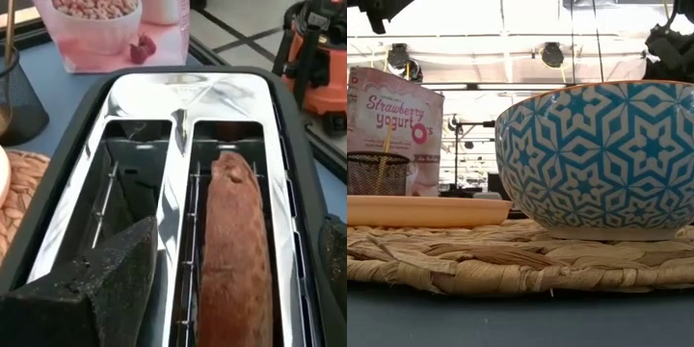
<question>Compute the up-down displacement of the wooden spoon at (9, 53) from the gripper's pointing axis in the gripper frame.</question>
<answer>Up 6.3 cm</answer>
<question>Question for the scene: gripper goes 20 cm ahead in its facing direction — is the wooden spoon at (9, 53) still beyond it?</question>
<answer>Yes</answer>
<question>What lateral correction lines the TCP up with the wooden spoon at (9, 53)?</question>
<answer>Left 24.3 cm</answer>
